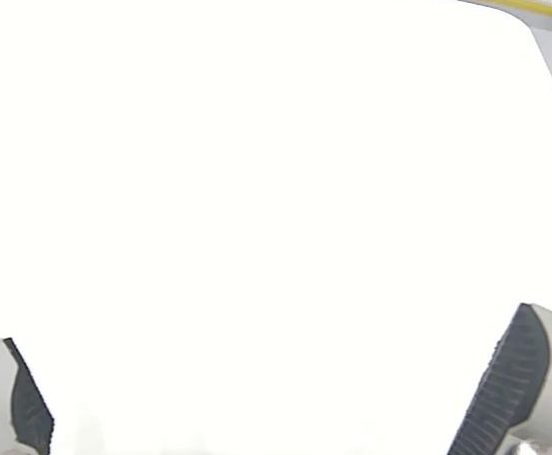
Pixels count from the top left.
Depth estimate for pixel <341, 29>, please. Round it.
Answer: I'd estimate 40cm.
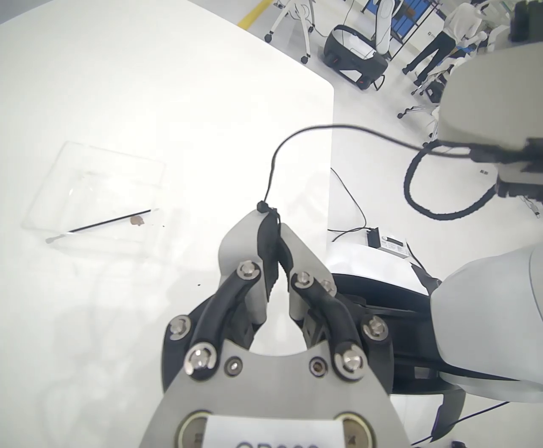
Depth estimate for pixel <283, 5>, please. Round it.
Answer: I'd estimate 241cm.
